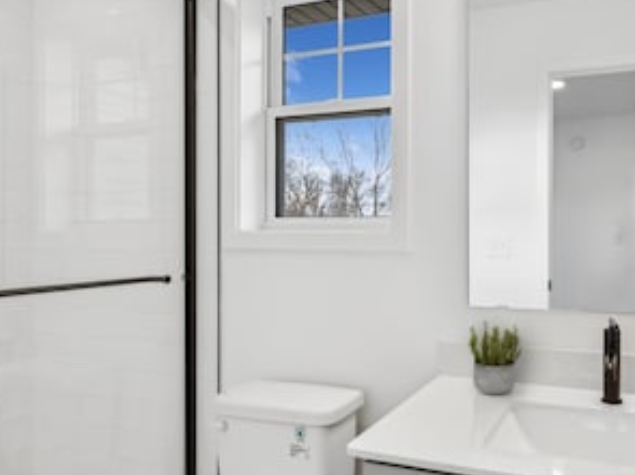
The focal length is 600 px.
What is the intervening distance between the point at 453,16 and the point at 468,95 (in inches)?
9.5

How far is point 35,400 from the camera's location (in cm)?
210

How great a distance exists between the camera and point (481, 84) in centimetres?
163

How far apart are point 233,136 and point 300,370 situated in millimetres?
808

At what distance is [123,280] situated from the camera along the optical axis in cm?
205

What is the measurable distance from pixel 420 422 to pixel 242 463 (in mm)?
618

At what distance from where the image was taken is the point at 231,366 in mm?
2099

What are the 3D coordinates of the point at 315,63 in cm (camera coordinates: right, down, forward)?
(1, -62, 214)

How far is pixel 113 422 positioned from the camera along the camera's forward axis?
2129 mm

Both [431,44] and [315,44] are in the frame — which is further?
[315,44]

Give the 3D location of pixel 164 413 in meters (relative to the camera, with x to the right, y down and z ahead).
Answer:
(-0.49, 0.59, 2.15)

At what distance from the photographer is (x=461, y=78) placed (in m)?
1.67

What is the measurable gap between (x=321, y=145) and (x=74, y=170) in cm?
78

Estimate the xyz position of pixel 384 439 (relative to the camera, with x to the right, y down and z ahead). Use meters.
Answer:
(0.15, 0.42, 1.25)

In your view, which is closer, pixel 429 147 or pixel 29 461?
pixel 429 147

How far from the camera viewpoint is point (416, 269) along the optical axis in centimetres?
175

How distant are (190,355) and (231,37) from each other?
109 centimetres

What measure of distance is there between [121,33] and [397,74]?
0.92 meters

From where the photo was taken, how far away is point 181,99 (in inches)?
83.9

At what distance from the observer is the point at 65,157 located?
202cm

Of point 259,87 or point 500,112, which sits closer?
point 500,112
